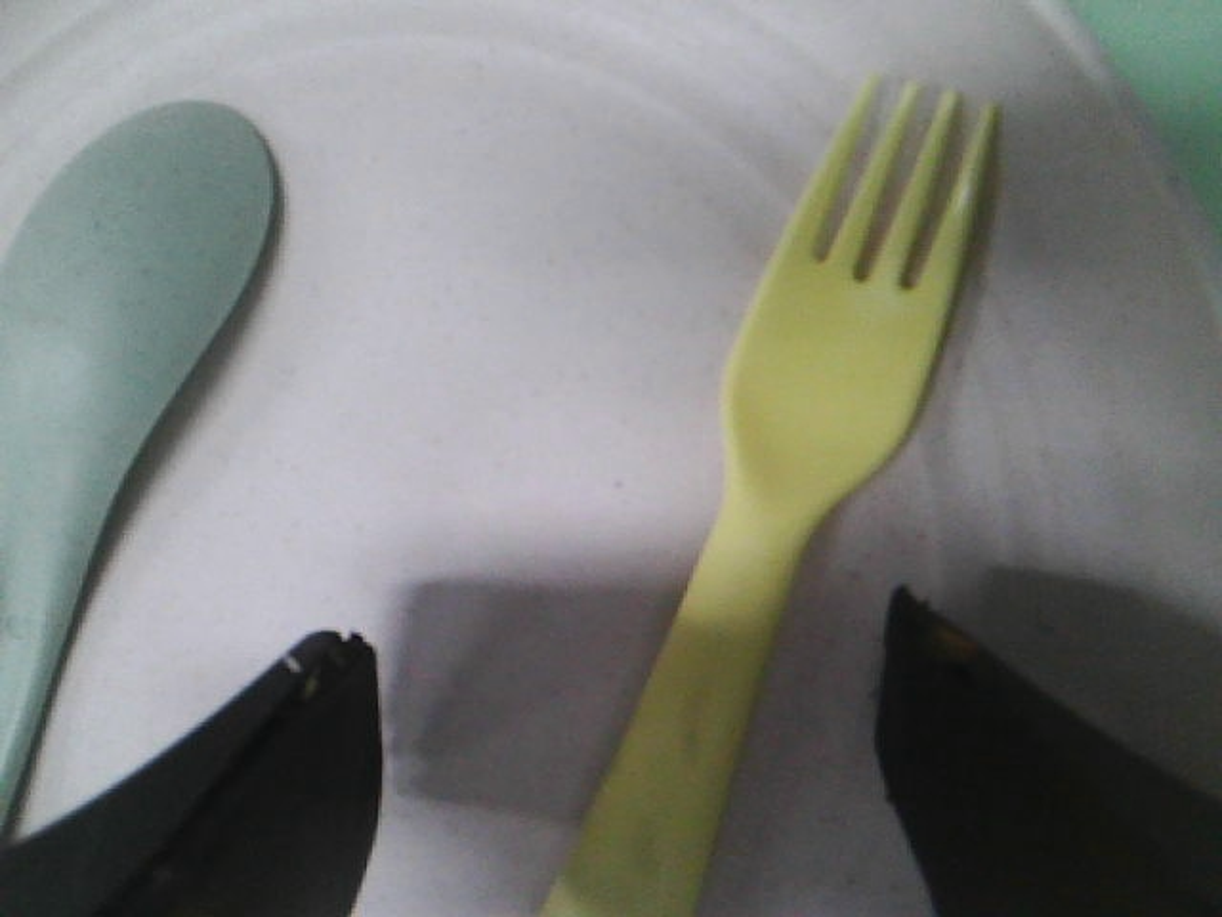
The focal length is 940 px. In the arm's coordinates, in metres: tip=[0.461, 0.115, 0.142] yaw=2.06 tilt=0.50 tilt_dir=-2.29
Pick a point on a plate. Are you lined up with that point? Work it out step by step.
Plate: pixel (443, 449)
Spot straight below the gripper: (642, 682)
Error right in the picture: about -0.029 m
Error up in the picture: about 0.033 m
Picture right, in the arm's axes = (cos(yaw), sin(yaw)) = (cos(2.06), sin(2.06)) = (-0.470, 0.883)
Picture up, in the arm's axes = (-sin(yaw), cos(yaw)) = (-0.883, -0.470)
Move = error right * picture right + error up * picture up = -0.029 * (-0.470, 0.883) + 0.033 * (-0.883, -0.470) = (-0.016, -0.041) m
Target = tip + move = (0.461, 0.115) + (-0.016, -0.041) = (0.445, 0.074) m
Distance to move = sqrt((-0.016)^2 + (-0.041)^2) = 0.044 m
Lined up (within 0.02 m)? 0.044 >= 0.02, so no
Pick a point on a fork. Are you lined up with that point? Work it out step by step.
Fork: pixel (837, 342)
Spot straight below the gripper: (642, 682)
Error right in the picture: about 0.028 m
Error up in the picture: about 0.044 m
Picture right, in the arm's axes = (cos(yaw), sin(yaw)) = (cos(2.06), sin(2.06)) = (-0.470, 0.883)
Picture up, in the arm's axes = (-sin(yaw), cos(yaw)) = (-0.883, -0.470)
Move = error right * picture right + error up * picture up = 0.028 * (-0.470, 0.883) + 0.044 * (-0.883, -0.470) = (-0.052, 0.004) m
Target = tip + move = (0.461, 0.115) + (-0.052, 0.004) = (0.409, 0.119) m
Distance to move = sqrt((-0.052)^2 + 0.004^2) = 0.052 m
Lined up (within 0.02 m)? 0.052 >= 0.02, so no
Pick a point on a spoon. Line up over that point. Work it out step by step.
Spoon: pixel (134, 256)
Spot straight below the gripper: (642, 682)
Error right in the picture: about -0.069 m
Error up in the picture: about 0.060 m
Picture right, in the arm's axes = (cos(yaw), sin(yaw)) = (cos(2.06), sin(2.06)) = (-0.470, 0.883)
Picture up, in the arm's axes = (-sin(yaw), cos(yaw)) = (-0.883, -0.470)
Move = error right * picture right + error up * picture up = -0.069 * (-0.470, 0.883) + 0.060 * (-0.883, -0.470) = (-0.021, -0.089) m
Target = tip + move = (0.461, 0.115) + (-0.021, -0.089) = (0.440, 0.026) m
Distance to move = sqrt((-0.021)^2 + (-0.089)^2) = 0.091 m
Lined up before moving (within 0.02 m)? 0.091 >= 0.02, so no
